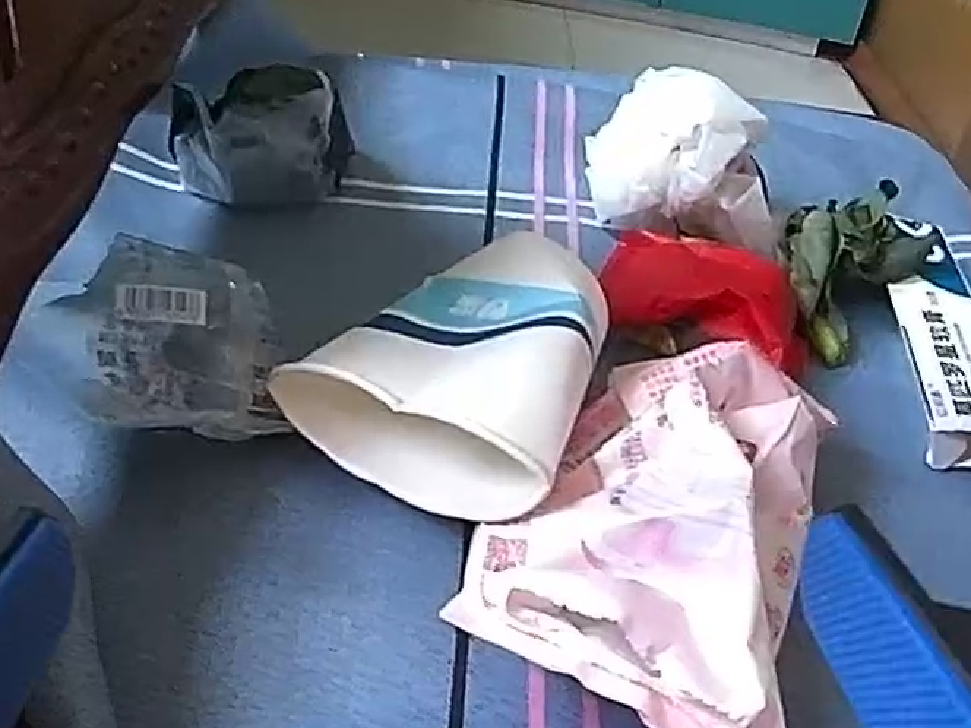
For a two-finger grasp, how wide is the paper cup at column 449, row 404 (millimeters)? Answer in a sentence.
Width-wise, the paper cup at column 449, row 404 comes in at 85 millimeters.

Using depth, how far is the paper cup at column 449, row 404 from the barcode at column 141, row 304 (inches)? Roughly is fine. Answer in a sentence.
The distance from the paper cup at column 449, row 404 to the barcode at column 141, row 304 is 3 inches.

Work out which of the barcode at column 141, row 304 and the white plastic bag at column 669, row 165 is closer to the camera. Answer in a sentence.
Between the barcode at column 141, row 304 and the white plastic bag at column 669, row 165, the one that comes first in depth is the barcode.

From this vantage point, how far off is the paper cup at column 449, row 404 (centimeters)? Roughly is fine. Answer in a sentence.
The paper cup at column 449, row 404 is at a depth of 22 centimeters.

